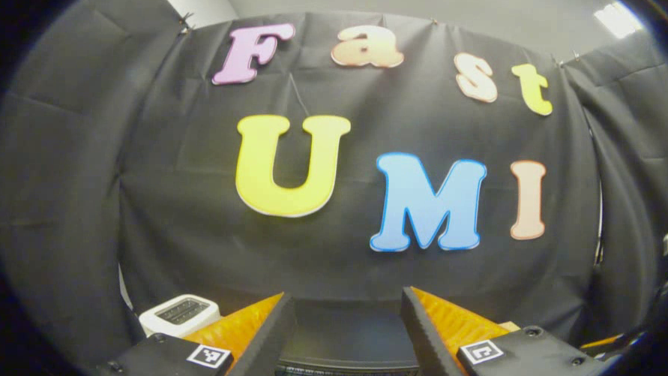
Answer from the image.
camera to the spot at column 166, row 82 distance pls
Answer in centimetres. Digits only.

74.1

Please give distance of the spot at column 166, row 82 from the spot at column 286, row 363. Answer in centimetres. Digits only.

115.1

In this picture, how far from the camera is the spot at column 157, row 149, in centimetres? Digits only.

70.6

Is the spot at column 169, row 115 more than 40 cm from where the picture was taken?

yes

